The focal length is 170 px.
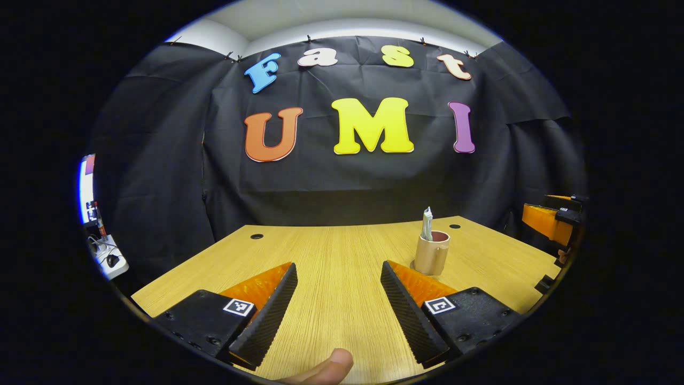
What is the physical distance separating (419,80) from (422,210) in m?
0.657

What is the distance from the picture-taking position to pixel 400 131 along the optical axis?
0.579 metres

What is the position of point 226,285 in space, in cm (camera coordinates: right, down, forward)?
(-23.8, 21.6, 25.0)

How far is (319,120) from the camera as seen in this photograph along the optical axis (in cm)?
61.4

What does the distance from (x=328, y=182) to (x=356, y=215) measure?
17.5 cm

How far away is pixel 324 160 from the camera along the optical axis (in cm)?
62.0

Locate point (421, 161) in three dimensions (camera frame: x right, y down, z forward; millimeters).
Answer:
(312, -145, 586)

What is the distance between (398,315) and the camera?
8.0 cm

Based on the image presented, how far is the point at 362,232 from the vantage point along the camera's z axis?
0.574 metres

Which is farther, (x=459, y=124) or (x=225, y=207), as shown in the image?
(x=225, y=207)

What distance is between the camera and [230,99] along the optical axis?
23.50 inches

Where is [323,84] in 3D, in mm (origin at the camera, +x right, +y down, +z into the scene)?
(-74, -550, 595)

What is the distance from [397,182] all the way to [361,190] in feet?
0.462

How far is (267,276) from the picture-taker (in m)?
0.107

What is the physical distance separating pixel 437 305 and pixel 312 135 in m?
0.668

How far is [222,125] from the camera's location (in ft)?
1.998

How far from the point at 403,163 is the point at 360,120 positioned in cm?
24.8

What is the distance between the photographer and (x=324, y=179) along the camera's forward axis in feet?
2.047

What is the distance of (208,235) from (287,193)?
1.608 feet
